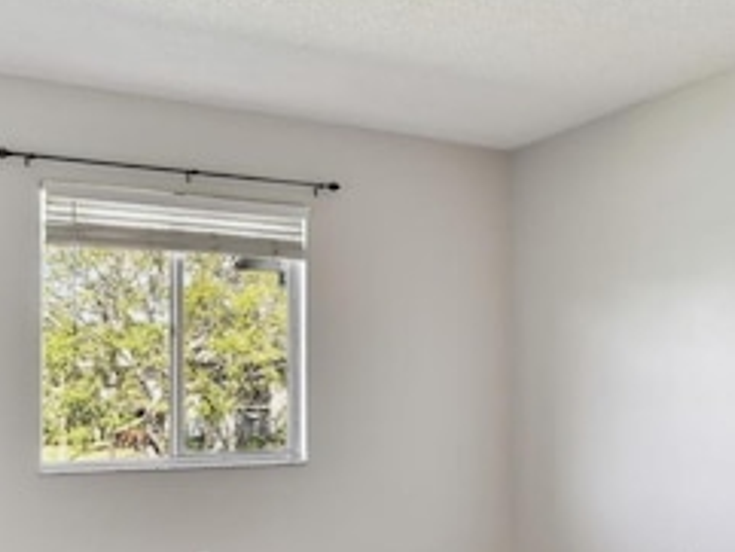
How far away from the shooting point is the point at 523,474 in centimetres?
501

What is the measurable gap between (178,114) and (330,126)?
0.81 meters

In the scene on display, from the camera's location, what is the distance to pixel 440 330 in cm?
498

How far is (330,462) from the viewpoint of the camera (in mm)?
4556

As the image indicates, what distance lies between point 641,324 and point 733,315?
0.51 metres

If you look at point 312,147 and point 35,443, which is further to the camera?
point 312,147

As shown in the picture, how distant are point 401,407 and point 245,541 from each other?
110cm

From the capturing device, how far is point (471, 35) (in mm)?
3621

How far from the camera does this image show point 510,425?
16.8 ft

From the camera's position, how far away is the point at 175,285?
4.31 metres

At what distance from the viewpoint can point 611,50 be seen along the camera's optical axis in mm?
3793

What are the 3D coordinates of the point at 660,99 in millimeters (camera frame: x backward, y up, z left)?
(-4371, 802, -1355)

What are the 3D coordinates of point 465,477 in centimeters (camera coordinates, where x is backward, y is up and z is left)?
(-496, -113, -54)

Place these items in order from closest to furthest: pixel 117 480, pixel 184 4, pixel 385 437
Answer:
1. pixel 184 4
2. pixel 117 480
3. pixel 385 437

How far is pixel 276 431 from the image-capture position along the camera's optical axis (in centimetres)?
452

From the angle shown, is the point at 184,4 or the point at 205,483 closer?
the point at 184,4

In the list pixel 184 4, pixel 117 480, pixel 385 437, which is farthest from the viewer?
pixel 385 437

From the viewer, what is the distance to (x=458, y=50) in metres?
3.77

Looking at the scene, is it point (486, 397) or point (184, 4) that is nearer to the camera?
point (184, 4)

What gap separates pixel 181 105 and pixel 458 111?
4.43 feet

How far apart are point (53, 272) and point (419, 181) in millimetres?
2007

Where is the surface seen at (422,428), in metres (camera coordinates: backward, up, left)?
(-4.86, -0.84, -0.29)

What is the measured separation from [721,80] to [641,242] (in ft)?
2.58
